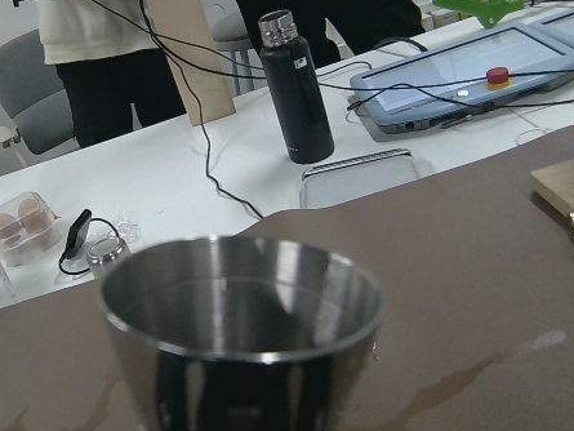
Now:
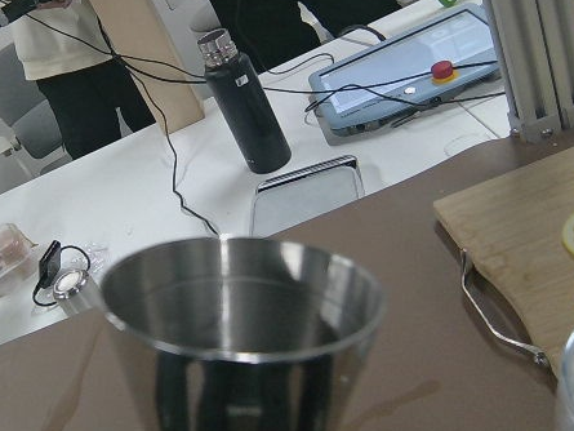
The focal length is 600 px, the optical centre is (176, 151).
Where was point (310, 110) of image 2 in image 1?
[352, 109]
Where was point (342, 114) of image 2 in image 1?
[391, 111]
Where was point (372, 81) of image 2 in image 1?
[423, 83]
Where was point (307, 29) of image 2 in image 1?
[330, 46]
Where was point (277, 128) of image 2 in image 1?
[325, 119]
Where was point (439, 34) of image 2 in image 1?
[487, 47]
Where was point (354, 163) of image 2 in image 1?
[409, 154]
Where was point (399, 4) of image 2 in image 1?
[425, 30]
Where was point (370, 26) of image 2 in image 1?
[412, 39]
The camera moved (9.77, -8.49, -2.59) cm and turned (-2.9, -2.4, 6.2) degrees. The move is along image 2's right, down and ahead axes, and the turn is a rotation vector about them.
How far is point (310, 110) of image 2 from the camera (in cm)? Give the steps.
Same point in image 1: (352, 109)
Lens distortion: small
Without the rotation = (352, 109) rotated by (2.9, 2.4, -6.2) degrees = (373, 57)
Disparity in x = 373 − 310 = 63 px
Pixels from centre = 373 − 176 = 197 px
Depth = (focal length × move right − pixels from centre × move ahead) / disparity = (600 × 9.77 − 197 × (-2.59)) / 63 = (5862 − (-510.23)) / 63 = 6372.23 / 63 = 101.1 cm
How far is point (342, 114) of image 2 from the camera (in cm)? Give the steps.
Same point in image 1: (391, 111)
Lens distortion: small
Without the rotation = (391, 111) rotated by (2.9, 2.4, -6.2) degrees = (414, 55)
Disparity in x = 414 − 342 = 72 px
Pixels from centre = 414 − 176 = 238 px
Depth = (focal length × move right − pixels from centre × move ahead) / disparity = (600 × 9.77 − 238 × (-2.59)) / 72 = (5862 − (-616.42)) / 72 = 6478.42 / 72 = 90.0 cm
